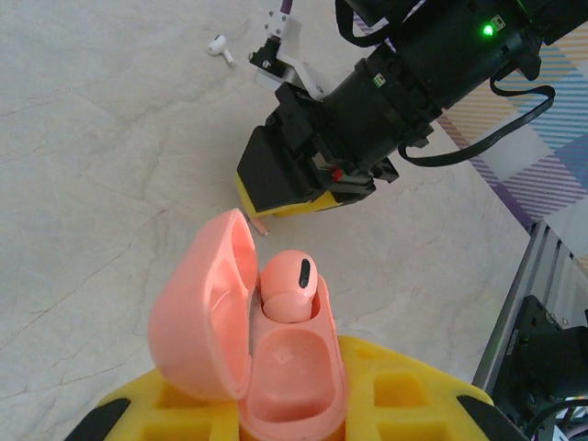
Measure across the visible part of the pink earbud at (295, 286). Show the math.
Physical size ≈ 1.4 cm
Edges: (261, 286), (316, 286)
Apparent size = 316 - 261 = 55 px
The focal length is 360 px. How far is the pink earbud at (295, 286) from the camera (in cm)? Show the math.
Distance from the camera = focal length * physical size / apparent size = 360 * 1.4 / 55 = 9.2 cm
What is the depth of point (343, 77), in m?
0.488
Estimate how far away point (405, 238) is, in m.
0.390
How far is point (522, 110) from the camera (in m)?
0.567
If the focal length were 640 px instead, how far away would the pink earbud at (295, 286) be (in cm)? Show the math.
Distance from the camera = focal length * physical size / apparent size = 640 * 1.4 / 55 = 16.3 cm
